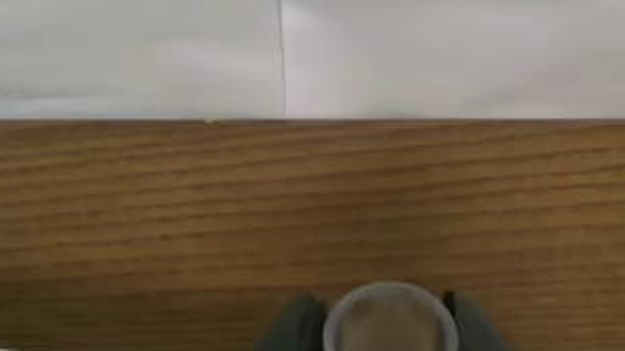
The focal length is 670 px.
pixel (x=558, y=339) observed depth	22.4 cm
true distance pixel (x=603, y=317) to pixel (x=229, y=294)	13.1 cm
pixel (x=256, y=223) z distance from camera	26.2 cm
